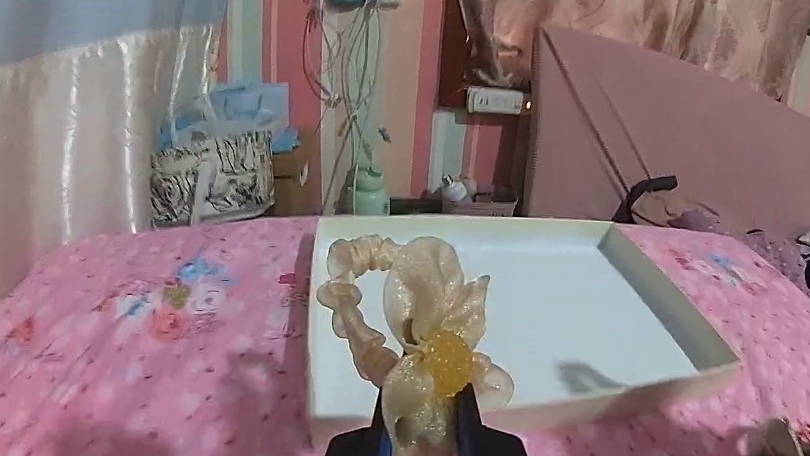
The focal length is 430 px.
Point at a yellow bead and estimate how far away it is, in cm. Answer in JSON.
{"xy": [449, 361], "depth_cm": 12.1}
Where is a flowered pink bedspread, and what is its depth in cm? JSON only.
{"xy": [137, 379], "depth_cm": 25.4}
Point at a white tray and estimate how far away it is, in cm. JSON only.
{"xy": [592, 332], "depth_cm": 35.3}
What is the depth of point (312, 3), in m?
0.841
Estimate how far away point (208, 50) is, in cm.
84.4
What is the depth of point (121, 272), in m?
0.355
